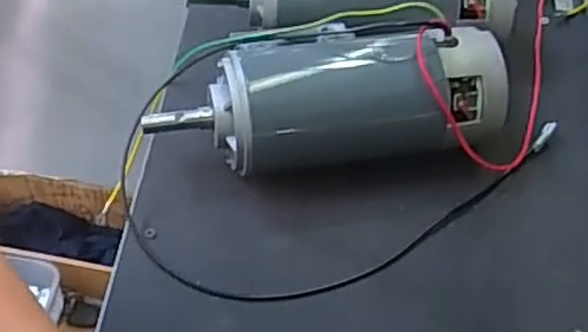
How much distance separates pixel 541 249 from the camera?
19.47 inches

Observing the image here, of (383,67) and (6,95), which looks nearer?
(383,67)

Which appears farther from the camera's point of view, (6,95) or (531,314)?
(6,95)

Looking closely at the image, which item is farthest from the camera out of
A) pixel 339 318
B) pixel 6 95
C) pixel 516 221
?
pixel 6 95

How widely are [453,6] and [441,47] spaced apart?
0.231ft

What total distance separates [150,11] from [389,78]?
1.317m

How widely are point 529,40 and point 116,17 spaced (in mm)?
1285

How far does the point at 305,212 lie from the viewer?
0.509m

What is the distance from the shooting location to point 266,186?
0.519 metres

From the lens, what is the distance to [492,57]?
491 mm

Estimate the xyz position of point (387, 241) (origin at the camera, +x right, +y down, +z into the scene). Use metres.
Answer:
(0.061, 0.049, 0.494)

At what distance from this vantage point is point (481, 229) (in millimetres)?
503

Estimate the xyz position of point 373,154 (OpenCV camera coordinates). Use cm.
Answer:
(5.3, -0.8, 50.6)

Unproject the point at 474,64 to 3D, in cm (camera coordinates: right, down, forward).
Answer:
(11.5, -6.5, 48.7)

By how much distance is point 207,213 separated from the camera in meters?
0.497

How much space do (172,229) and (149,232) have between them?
0.049 ft

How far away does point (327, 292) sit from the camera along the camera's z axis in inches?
18.43

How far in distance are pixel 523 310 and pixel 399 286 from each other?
0.076 m

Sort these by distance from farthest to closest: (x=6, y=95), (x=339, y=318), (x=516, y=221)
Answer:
(x=6, y=95) → (x=516, y=221) → (x=339, y=318)

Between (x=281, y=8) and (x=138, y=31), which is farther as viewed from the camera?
(x=138, y=31)

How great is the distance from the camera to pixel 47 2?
5.723ft

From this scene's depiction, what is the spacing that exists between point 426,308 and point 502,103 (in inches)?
5.59

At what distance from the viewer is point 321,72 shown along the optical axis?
0.490 metres
